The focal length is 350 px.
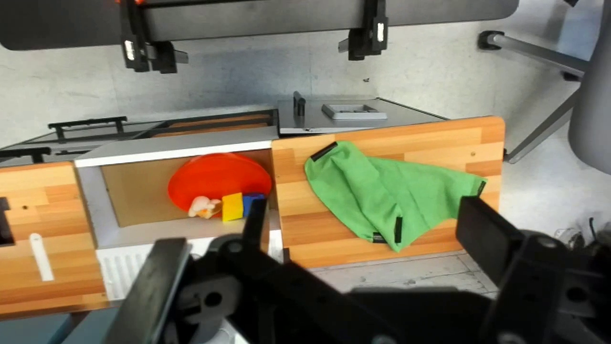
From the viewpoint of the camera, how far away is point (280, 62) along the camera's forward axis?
1.149 m

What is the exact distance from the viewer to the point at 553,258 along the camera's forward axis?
0.372 ft

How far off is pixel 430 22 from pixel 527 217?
1111 millimetres

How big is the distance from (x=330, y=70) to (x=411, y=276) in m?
0.772

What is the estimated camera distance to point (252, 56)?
113.8 cm

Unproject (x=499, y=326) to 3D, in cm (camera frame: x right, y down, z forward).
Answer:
(4.4, 3.5, 8.0)

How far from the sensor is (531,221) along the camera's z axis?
4.200 ft

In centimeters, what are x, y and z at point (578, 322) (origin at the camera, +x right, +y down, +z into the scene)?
(9.3, 5.1, 12.0)

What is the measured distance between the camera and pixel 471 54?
1149mm

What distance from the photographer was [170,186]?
2.099 ft

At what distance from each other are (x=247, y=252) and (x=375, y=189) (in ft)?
1.652

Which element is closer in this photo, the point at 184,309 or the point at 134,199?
the point at 184,309

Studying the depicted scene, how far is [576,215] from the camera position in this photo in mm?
1282

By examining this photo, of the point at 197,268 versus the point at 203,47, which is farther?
the point at 203,47

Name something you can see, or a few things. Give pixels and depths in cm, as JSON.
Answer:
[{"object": "green towel", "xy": [395, 186], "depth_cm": 60.3}, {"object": "red dish", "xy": [217, 177], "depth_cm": 65.2}, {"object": "sink", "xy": [138, 234], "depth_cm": 66.3}, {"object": "wooden counter", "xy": [305, 238], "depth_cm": 63.0}]

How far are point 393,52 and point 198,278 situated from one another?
116.7cm

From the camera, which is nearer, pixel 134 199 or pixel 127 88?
pixel 134 199

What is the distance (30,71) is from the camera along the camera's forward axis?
111.9 cm
